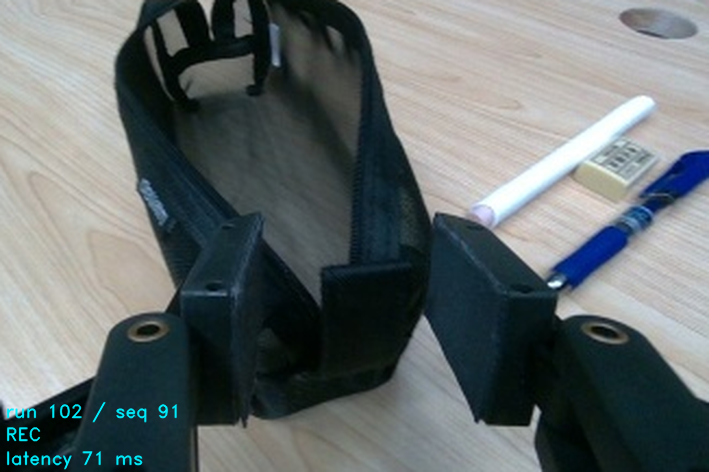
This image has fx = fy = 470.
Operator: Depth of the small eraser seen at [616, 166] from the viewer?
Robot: 21.9 cm.
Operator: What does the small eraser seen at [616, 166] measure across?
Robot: 2.1 cm.
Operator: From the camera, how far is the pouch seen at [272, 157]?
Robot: 24.5 cm.
